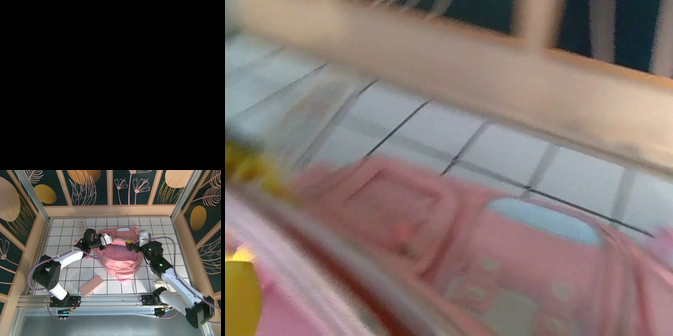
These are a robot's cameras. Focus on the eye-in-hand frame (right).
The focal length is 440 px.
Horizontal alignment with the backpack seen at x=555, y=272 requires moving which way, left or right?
right

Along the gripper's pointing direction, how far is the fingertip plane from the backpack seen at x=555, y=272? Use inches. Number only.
8.2

